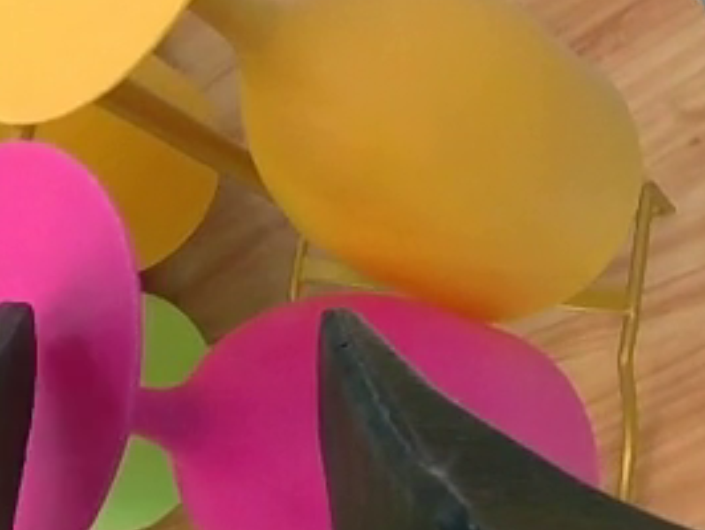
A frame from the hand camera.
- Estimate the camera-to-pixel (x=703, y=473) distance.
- 43.6 cm
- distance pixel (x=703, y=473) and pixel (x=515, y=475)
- 37.3 cm
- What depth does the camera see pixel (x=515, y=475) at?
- 9.0 cm
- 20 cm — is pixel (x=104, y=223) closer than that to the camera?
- yes
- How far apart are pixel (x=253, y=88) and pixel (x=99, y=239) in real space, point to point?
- 8.2 cm
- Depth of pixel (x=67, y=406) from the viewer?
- 14.1 cm
